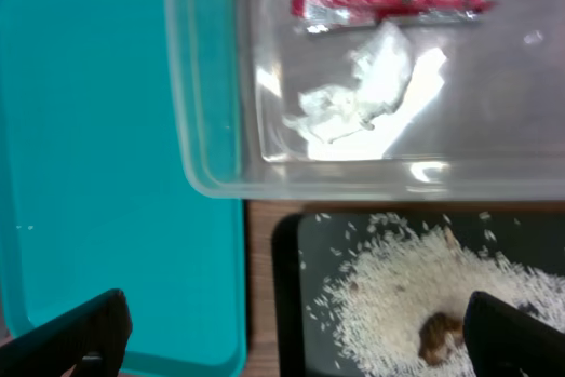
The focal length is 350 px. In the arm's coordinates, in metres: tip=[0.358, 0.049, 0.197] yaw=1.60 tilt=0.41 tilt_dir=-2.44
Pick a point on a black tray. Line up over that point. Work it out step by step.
Black tray: at (534, 241)
Going straight down, the gripper lands at: (359, 197)
Error right in the picture ≈ 0.128 m
Error up in the picture ≈ -0.027 m
Picture right, in the arm's axes = (cos(yaw), sin(yaw)) = (cos(1.60), sin(1.60)) = (-0.029, 1.000)
Picture up, in the arm's axes = (-sin(yaw), cos(yaw)) = (-1.000, -0.029)
Move = error right × picture right + error up × picture up = 0.128 × (-0.029, 1.000) + (-0.027) × (-1.000, -0.029) = (0.023, 0.129) m
Goal = tip + move = (0.358, 0.049) + (0.023, 0.129) = (0.381, 0.178) m
Distance to move = √(0.023² + 0.129²) = 0.131 m
Lined up before moving (within 0.02 m)? 0.131 ≥ 0.02, so no
